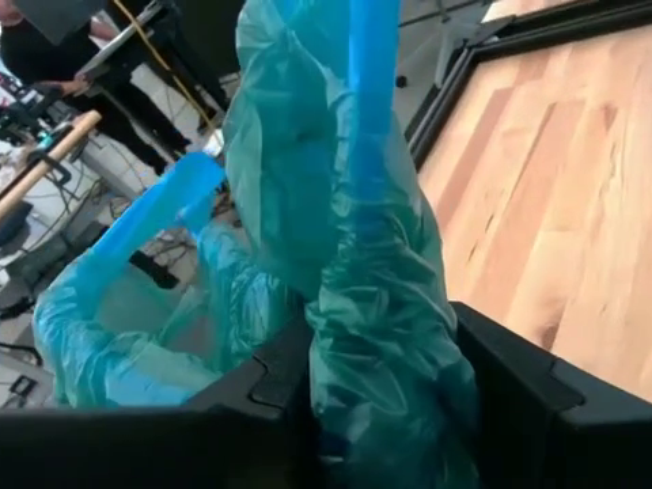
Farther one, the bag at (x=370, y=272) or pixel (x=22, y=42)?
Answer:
pixel (x=22, y=42)
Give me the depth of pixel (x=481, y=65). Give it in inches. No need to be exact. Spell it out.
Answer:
twenty-six inches
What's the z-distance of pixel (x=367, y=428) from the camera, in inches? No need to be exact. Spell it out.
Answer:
three inches
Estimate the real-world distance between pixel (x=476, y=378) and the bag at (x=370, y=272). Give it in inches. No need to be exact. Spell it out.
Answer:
one inch
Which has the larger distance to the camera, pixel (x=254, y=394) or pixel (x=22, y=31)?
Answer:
pixel (x=22, y=31)
